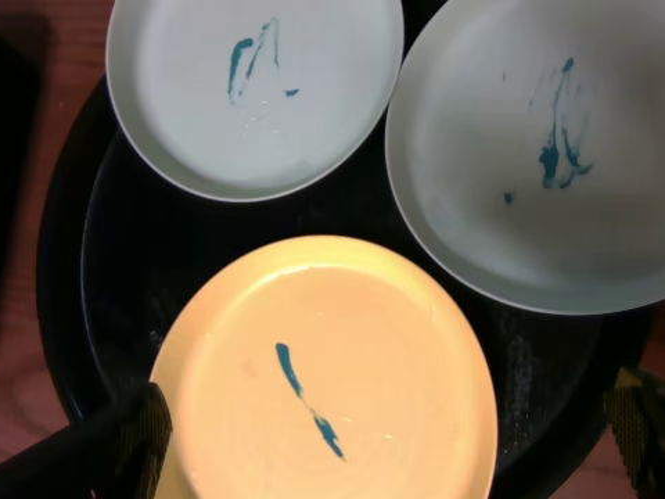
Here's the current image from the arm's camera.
Input: For this image, determine the depth of the yellow plate at pixel x=324, y=374. Tell me briefly.
Output: Relative to the camera, the yellow plate at pixel x=324, y=374 sits at a depth of 240mm.
Input: Test item: indicate whether the yellow plate at pixel x=324, y=374 is located left or right of the gripper. Tell me briefly.
Output: To center on the yellow plate at pixel x=324, y=374, the arm must translate left.
